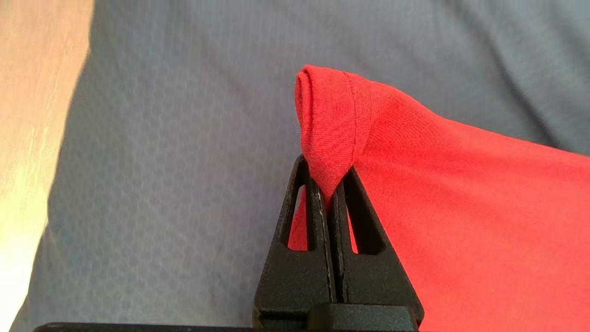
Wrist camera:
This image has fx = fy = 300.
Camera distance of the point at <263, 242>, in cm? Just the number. 20.5
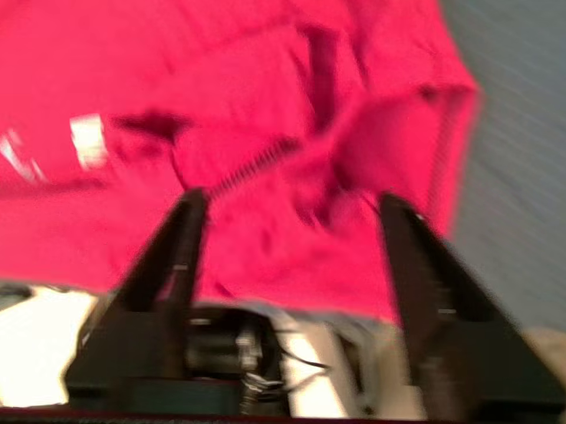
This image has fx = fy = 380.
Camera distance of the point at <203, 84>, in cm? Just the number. 20.0
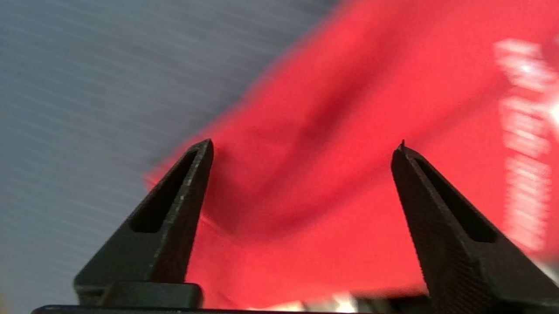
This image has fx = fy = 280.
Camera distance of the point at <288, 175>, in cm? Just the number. 16.5
